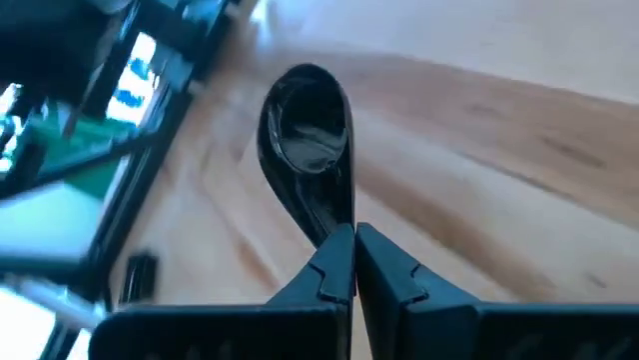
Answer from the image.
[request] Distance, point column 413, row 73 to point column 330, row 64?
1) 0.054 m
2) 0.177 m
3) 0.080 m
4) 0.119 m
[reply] 3
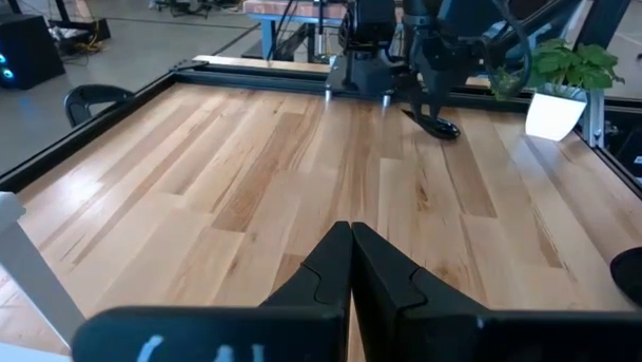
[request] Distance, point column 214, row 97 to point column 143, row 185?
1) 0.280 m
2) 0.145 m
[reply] 1
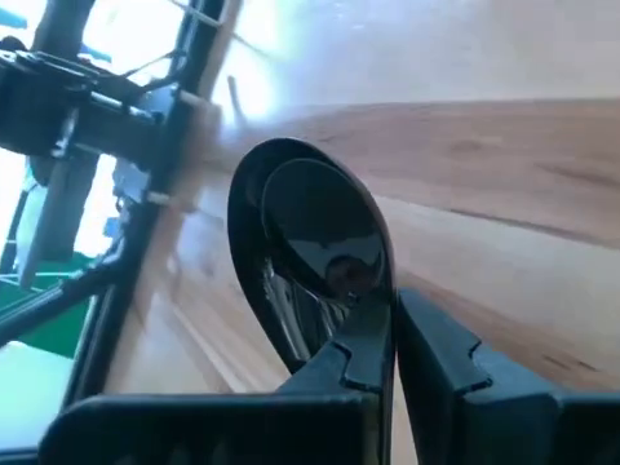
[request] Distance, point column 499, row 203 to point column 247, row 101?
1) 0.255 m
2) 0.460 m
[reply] 1
